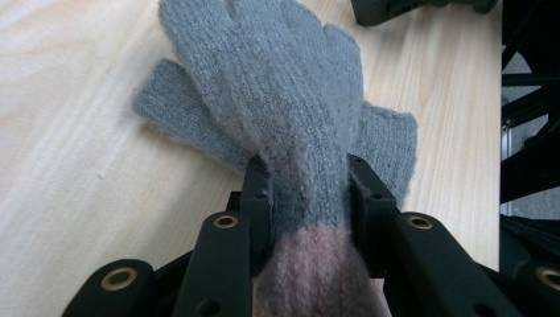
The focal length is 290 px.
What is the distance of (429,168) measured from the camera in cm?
16.5

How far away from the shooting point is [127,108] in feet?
0.374

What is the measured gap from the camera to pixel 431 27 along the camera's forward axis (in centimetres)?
21.1

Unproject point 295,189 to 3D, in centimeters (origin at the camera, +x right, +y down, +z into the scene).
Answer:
(0.5, 0.9, 8.5)

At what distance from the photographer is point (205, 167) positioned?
0.104 meters

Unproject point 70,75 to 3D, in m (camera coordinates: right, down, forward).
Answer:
(-0.083, -0.033, 0.114)

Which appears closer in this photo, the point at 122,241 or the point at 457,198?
the point at 122,241

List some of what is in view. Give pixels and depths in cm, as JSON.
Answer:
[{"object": "grey glove", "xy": [291, 112], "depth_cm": 8.9}]

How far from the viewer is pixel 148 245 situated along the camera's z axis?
0.342 feet

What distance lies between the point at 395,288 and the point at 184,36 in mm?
98

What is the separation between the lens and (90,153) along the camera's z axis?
0.352 feet

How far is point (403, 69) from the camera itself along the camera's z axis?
0.606 feet

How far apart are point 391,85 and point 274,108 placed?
116 millimetres

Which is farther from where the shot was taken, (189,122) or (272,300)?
(189,122)

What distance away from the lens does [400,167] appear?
13.7 centimetres

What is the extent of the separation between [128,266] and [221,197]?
0.057m

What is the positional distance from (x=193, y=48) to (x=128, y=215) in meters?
0.065

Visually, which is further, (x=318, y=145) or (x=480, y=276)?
(x=318, y=145)
